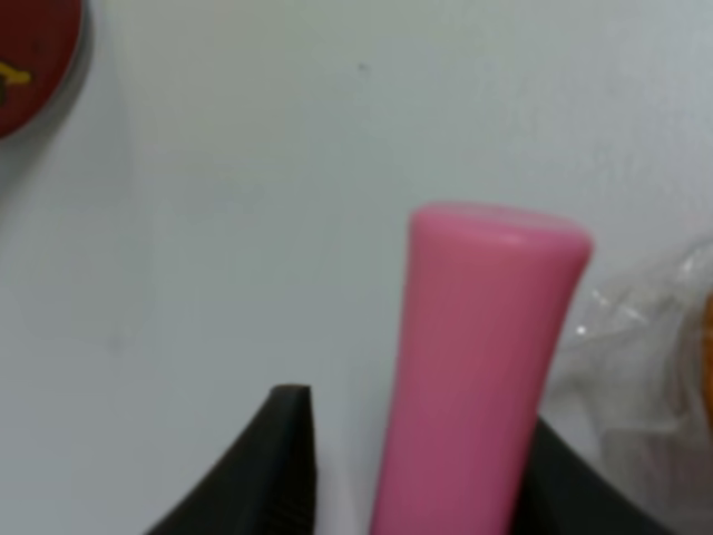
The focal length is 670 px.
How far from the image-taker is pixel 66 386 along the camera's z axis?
0.176 m

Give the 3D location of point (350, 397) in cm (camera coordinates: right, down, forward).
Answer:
(-0.3, 2.8, 15.2)

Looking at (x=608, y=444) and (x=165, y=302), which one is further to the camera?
(x=165, y=302)

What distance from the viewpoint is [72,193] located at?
0.182 meters

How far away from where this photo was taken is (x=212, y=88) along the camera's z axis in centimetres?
17.3

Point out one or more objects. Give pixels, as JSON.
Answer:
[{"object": "handle", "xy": [474, 369]}]

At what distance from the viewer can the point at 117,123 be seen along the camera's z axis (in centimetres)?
18.0

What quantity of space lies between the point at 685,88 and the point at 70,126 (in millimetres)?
152

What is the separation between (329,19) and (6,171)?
0.101m

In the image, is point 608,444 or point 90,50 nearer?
point 608,444

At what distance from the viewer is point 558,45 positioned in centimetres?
14.6

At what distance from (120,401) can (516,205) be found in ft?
0.353

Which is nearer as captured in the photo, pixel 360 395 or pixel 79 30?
pixel 360 395

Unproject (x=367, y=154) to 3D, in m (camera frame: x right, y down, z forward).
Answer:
(0.001, -0.027, 0.157)

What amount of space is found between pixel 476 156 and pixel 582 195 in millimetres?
24

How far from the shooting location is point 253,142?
0.167 metres

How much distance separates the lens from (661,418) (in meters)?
0.130

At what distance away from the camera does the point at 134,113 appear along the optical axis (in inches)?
7.06
